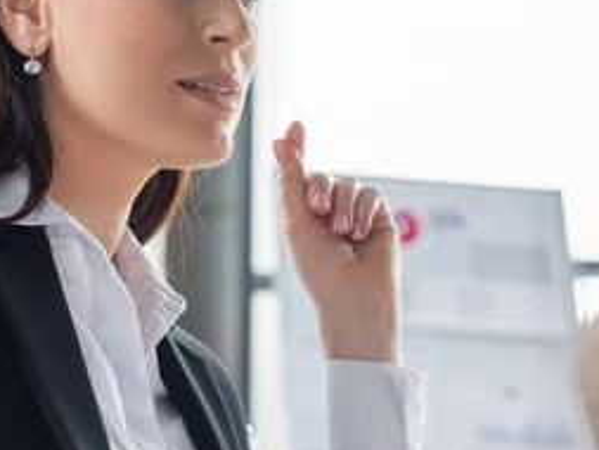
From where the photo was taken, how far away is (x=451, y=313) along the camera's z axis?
126 inches

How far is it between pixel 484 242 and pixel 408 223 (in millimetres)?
156

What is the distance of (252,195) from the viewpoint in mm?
4667

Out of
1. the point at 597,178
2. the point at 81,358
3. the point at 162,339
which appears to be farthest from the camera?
the point at 597,178

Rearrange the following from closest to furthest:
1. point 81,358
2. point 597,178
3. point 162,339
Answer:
1. point 81,358
2. point 162,339
3. point 597,178

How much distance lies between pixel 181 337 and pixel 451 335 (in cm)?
166

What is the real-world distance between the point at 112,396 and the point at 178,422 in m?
0.14

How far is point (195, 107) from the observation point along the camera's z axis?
146cm

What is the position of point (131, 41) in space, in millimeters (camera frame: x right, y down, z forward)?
(-147, -160, 1446)

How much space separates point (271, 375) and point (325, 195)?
2.93 metres

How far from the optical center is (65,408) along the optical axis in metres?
1.21

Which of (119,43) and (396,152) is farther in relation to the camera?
(396,152)

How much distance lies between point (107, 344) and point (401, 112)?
3192 mm

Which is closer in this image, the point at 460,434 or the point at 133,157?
the point at 133,157

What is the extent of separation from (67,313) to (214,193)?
337cm

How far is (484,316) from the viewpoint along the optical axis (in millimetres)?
3208

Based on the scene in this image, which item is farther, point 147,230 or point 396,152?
point 396,152

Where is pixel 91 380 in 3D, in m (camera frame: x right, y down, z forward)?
(-0.16, 0.12, 1.29)

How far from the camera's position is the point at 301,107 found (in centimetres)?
457

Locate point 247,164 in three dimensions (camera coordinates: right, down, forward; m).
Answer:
(-0.15, -0.17, 4.63)

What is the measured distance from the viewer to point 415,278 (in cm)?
319

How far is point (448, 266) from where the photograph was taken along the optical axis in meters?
3.21

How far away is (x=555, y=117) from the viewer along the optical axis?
4399 millimetres
